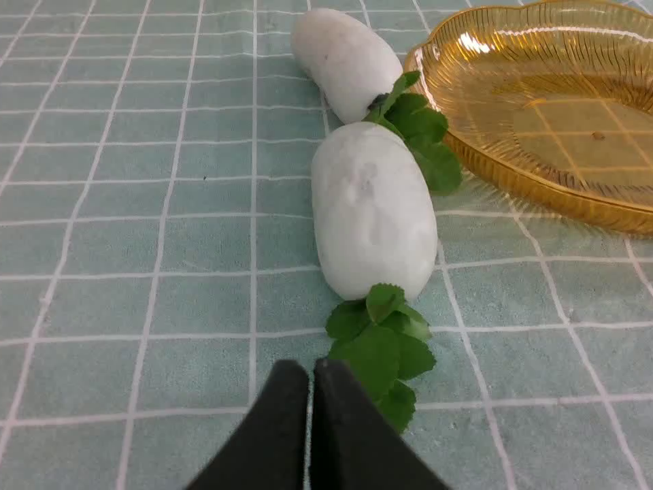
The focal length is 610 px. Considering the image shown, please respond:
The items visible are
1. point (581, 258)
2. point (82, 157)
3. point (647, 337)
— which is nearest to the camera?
point (647, 337)

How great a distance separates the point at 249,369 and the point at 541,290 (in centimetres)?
14.3

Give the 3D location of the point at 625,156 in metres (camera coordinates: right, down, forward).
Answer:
(0.180, -0.054, 0.383)

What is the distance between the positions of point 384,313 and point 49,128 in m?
0.265

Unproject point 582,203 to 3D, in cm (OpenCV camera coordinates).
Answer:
(12.2, -2.0, 30.1)

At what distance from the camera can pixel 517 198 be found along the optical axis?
13.59 inches

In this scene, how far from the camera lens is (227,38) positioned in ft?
1.593

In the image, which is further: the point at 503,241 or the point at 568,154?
the point at 568,154

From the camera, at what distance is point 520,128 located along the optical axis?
1.309 feet

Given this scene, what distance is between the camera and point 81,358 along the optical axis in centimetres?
25.6

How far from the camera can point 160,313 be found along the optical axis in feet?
0.906

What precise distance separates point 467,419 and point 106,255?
0.609 ft

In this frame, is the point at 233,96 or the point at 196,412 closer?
the point at 196,412

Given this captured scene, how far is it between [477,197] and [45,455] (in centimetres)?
24.7

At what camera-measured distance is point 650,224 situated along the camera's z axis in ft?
0.979

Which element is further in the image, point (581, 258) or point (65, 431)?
point (581, 258)

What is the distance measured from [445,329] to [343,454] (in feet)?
0.668

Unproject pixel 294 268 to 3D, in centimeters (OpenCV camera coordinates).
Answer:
(-1.6, 1.2, 30.1)

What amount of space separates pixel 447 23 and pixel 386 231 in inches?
9.43

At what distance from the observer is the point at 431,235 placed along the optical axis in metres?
0.267

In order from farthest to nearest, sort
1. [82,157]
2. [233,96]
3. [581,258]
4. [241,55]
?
[241,55]
[233,96]
[82,157]
[581,258]

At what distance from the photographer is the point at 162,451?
227 mm

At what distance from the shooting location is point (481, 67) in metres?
0.441
